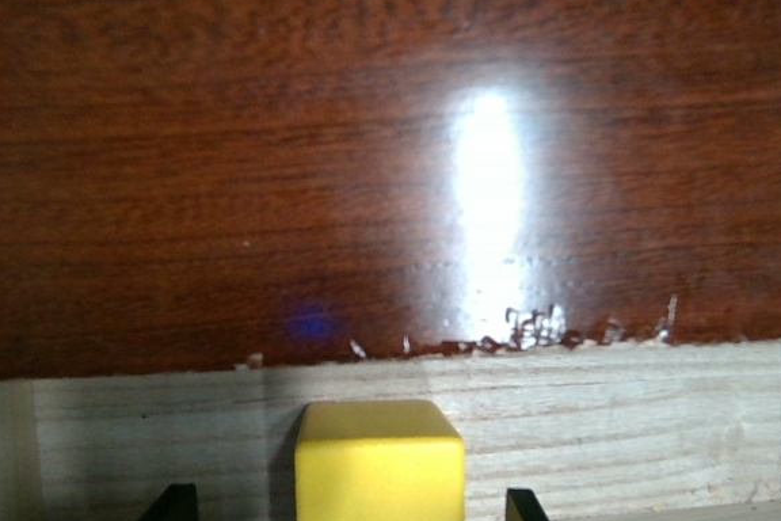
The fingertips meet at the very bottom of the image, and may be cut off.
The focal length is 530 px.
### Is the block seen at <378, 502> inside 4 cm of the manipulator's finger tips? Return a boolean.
True

